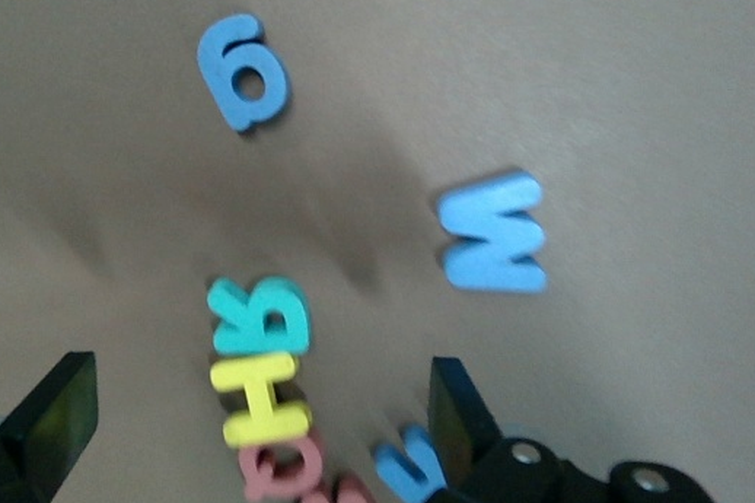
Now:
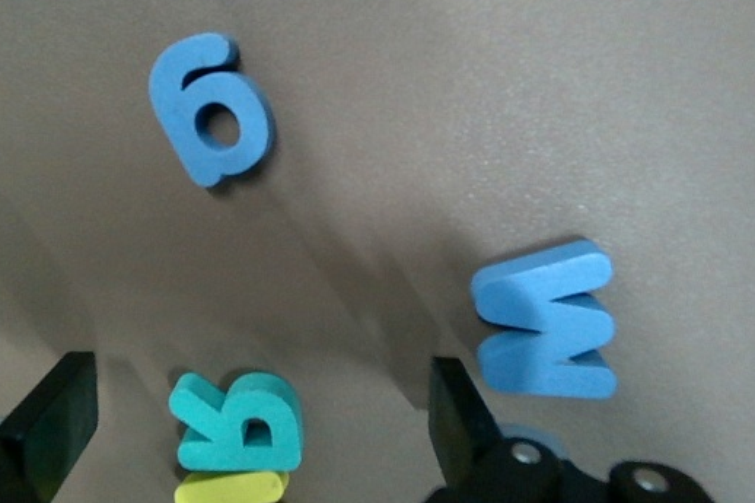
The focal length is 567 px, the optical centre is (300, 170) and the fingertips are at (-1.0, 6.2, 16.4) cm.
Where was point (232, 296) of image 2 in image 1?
[255, 216]
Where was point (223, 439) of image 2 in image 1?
[249, 328]
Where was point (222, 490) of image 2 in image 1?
[248, 368]
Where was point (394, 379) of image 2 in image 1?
[378, 280]
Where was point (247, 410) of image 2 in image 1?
[267, 305]
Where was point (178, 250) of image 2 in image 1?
[214, 180]
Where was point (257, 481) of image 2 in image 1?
[275, 361]
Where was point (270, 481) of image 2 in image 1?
[285, 361]
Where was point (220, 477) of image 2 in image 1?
[246, 358]
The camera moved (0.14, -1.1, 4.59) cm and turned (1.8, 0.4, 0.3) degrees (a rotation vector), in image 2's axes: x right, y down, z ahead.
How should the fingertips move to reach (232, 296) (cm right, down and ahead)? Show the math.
Same point in image 1: (255, 216)
Lens distortion: small
With the camera's turn undone = (255, 216) rotated by (-1.8, -0.4, -0.3) degrees = (251, 234)
Parallax in y = 234 - 296 = -62 px
Pixels from centre = 234 - 170 = 64 px
Depth = (focal length * move down - pixels from centre * move ahead) / parallax = (567 * (-1.1) - 64 * 4.59) / (-62) = (-623.7 - 293.76) / (-62) = -917.46 / (-62) = 14.8 cm
Right of the camera = (x - centre x) * depth / focal length = (232 - 300) * 14.8 / 567 = -1.8 cm
Down from the camera = (y - centre y) * depth / focal length = (296 - 170) * 14.8 / 567 = 3.3 cm
From the fingertips = (right, down, depth) - fingertips = (-1.8, 3.3, 14.8) - (-1.0, 6.2, 16.4) = (-0.8, -2.9, -1.6) cm
Would closing now pinch that exact spot? no
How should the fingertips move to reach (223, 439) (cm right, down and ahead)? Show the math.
Same point in image 1: (249, 328)
Lens distortion: small
With the camera's turn undone = (249, 328) rotated by (-1.8, -0.4, -0.3) degrees = (245, 348)
Parallax in y = 348 - 439 = -91 px
Pixels from centre = 348 - 170 = 178 px
Depth = (focal length * move down - pixels from centre * move ahead) / parallax = (567 * (-1.1) - 178 * 4.59) / (-91) = (-623.7 - 817.02) / (-91) = -1440.72 / (-91) = 15.8 cm
Right of the camera = (x - centre x) * depth / focal length = (223 - 300) * 15.8 / 567 = -2.1 cm
Down from the camera = (y - centre y) * depth / focal length = (439 - 170) * 15.8 / 567 = 7.5 cm
From the fingertips = (right, down, depth) - fingertips = (-2.1, 7.5, 15.8) - (-1.0, 6.2, 16.4) = (-1.1, 1.3, -0.6) cm
Would closing now pinch that exact spot? maybe
